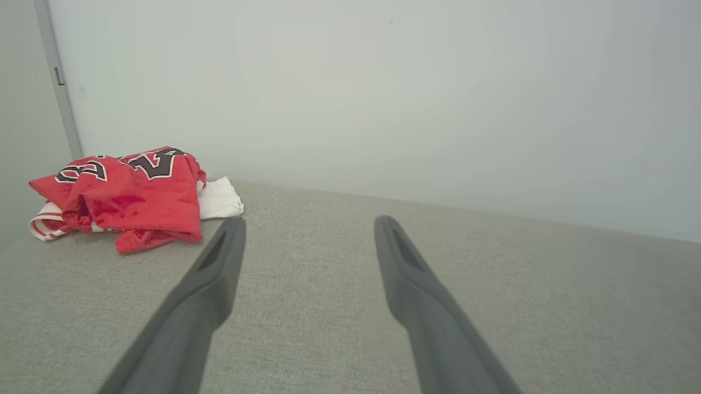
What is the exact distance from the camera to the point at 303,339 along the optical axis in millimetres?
245

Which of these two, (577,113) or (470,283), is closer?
(470,283)

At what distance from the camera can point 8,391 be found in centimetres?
18.0

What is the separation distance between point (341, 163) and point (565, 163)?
0.45 meters

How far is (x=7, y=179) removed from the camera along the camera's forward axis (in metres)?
0.53

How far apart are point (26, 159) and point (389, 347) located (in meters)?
0.76

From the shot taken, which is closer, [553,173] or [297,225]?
[297,225]

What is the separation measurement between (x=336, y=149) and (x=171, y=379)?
0.64 metres

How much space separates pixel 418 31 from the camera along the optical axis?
0.59 meters

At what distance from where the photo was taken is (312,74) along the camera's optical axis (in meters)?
0.62

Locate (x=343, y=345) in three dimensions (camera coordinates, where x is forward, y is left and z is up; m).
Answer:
(0.246, 0.006, -0.113)

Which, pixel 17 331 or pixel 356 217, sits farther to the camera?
pixel 356 217

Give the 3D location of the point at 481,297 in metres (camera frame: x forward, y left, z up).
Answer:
(0.317, -0.123, -0.095)

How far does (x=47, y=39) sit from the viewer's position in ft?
1.89

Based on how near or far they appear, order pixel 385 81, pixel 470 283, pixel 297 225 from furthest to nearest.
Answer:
pixel 385 81
pixel 297 225
pixel 470 283

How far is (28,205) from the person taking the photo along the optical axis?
58.3cm

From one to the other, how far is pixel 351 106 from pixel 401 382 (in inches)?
20.50

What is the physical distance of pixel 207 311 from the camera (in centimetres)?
7.4

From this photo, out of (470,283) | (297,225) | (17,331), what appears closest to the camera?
(17,331)

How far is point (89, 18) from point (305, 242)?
0.65 metres

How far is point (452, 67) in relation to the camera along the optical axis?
61.4 cm

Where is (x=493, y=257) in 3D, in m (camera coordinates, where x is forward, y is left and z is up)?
(0.384, -0.161, -0.069)

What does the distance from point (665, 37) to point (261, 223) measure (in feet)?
2.47
